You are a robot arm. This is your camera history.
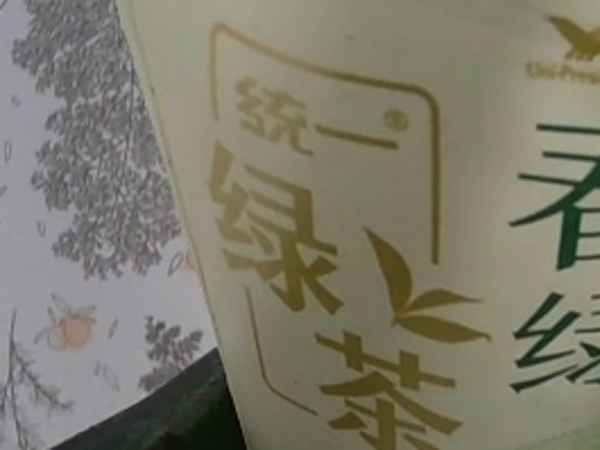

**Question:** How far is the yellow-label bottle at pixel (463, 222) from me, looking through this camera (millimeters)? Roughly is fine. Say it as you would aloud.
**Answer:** Sixty-nine millimetres

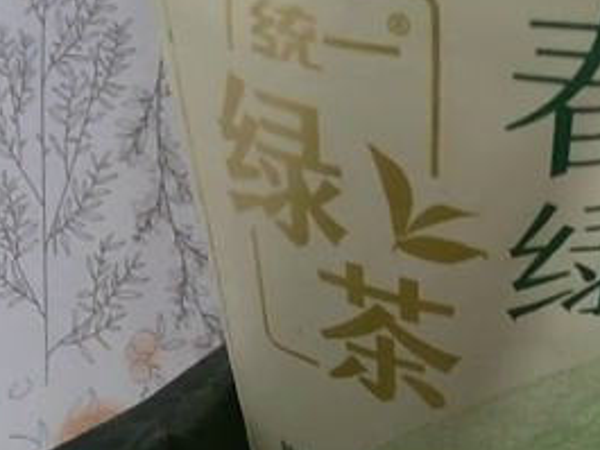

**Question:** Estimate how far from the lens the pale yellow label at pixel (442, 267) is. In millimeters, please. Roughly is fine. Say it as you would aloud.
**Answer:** Seventy-four millimetres

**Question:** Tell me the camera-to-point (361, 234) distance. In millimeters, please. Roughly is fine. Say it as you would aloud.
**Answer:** Seventy-five millimetres

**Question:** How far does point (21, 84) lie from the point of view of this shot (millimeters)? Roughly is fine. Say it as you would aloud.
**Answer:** Three hundred twenty-seven millimetres

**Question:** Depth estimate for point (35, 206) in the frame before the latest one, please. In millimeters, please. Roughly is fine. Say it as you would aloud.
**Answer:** Three hundred fifty-five millimetres

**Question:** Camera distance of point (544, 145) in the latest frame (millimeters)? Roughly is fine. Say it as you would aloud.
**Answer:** Sixty-six millimetres

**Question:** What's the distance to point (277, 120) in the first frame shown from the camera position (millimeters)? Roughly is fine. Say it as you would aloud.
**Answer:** Seventy-one millimetres

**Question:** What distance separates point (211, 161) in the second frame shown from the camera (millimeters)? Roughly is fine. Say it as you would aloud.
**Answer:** Eighty-three millimetres

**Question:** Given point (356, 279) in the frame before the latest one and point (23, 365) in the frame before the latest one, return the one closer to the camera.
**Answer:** Point (356, 279) in the frame before the latest one

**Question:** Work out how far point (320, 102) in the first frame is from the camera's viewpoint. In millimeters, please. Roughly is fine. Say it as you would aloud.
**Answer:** Sixty-eight millimetres

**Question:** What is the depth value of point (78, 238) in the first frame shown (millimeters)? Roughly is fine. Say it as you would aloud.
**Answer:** Three hundred fifty millimetres

